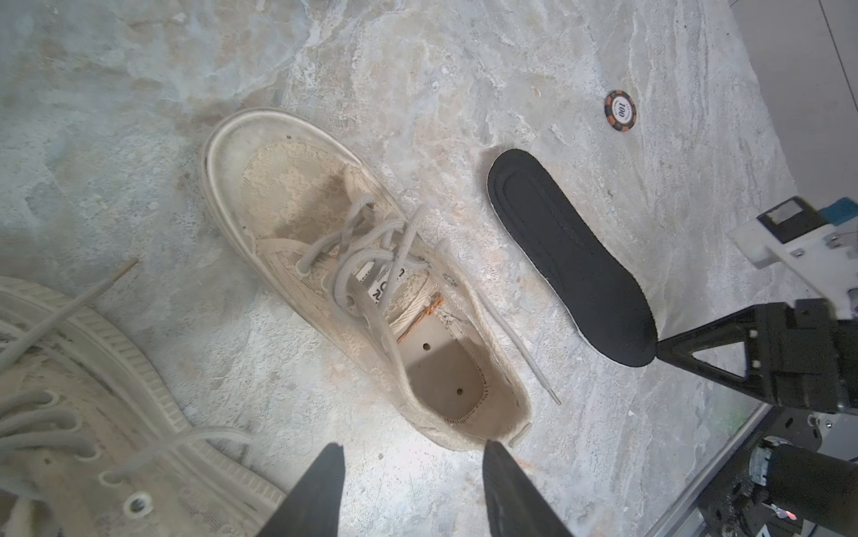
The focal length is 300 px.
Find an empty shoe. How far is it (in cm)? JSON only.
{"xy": [362, 279], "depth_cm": 15.3}
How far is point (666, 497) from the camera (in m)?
0.29
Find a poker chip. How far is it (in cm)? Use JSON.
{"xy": [620, 116], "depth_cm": 30.8}
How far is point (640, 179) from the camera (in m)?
0.31
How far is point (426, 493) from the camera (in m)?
0.22
